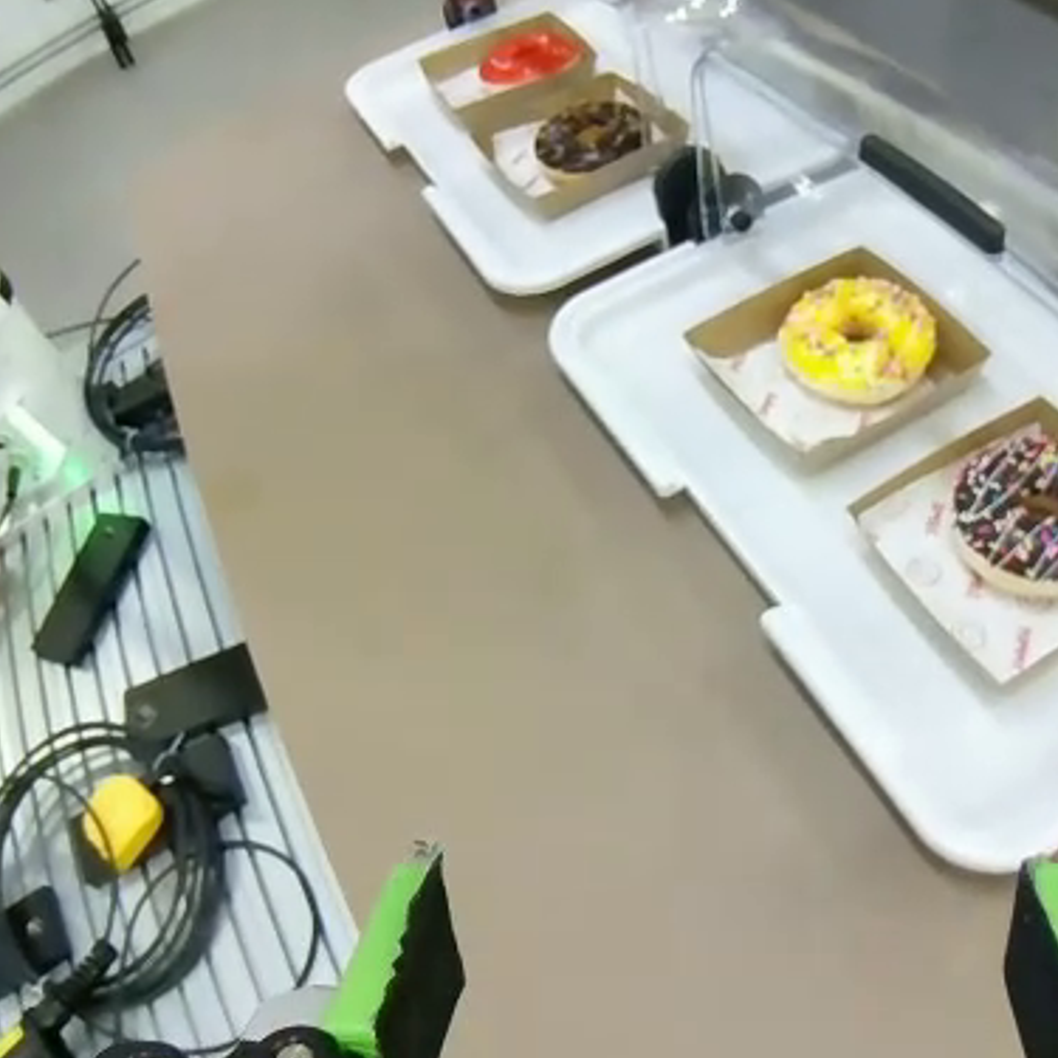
open gripper how much for the yellow donut at (859, 337)? No need to be exact.
approximately 0.09 meters
distance from the dark sprinkled donut at (591, 134) to the yellow donut at (859, 337)? No need to be exact.
approximately 0.31 meters
